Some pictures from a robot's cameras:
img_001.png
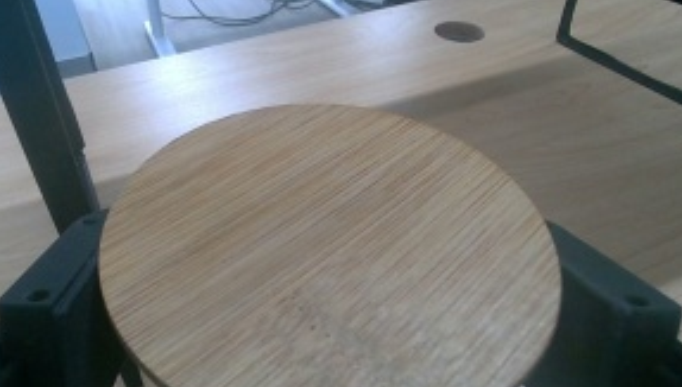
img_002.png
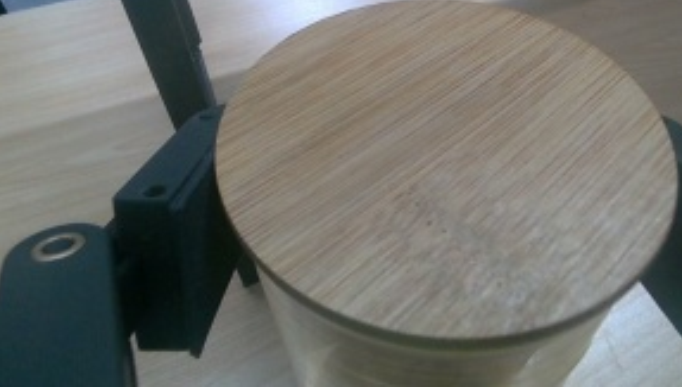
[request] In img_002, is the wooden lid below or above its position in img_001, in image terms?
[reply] above
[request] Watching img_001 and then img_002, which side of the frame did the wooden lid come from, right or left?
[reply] left
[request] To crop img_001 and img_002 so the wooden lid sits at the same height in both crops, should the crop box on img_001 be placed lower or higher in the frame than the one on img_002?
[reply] lower
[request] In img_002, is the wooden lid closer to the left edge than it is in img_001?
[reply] no
